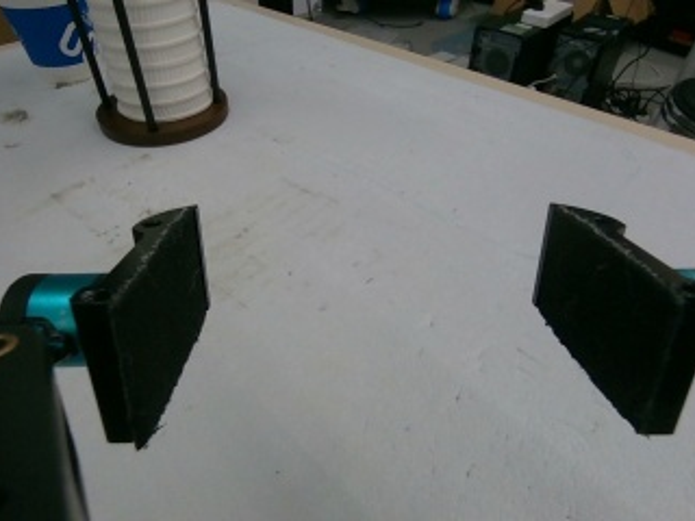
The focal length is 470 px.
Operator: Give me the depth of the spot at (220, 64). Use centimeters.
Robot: Estimated at 49.0 centimeters.
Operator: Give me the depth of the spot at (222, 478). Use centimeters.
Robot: Estimated at 18.1 centimeters.
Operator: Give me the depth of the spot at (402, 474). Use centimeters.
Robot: Estimated at 18.4 centimeters.
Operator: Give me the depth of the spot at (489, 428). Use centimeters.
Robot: Estimated at 20.0 centimeters.
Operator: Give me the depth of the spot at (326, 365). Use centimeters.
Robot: Estimated at 22.0 centimeters.
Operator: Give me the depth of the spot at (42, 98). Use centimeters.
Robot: Estimated at 42.2 centimeters.
